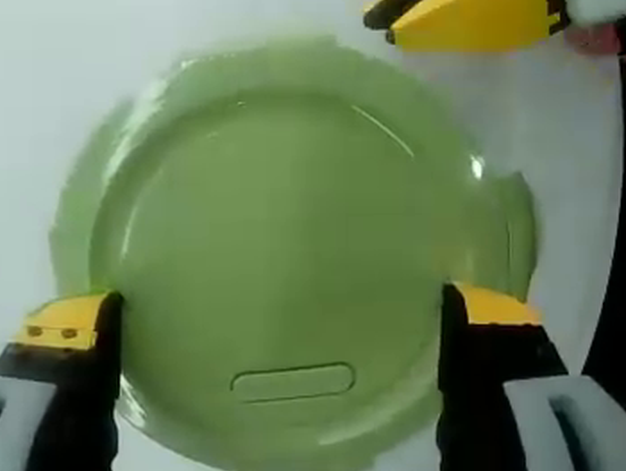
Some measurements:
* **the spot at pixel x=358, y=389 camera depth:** 5 in
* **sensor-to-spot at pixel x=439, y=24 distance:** 4 in
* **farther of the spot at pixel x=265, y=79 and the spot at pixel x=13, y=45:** the spot at pixel x=13, y=45
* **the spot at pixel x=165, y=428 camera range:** 5 in
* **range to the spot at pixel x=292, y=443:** 5 in
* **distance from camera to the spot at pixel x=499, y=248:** 5 in
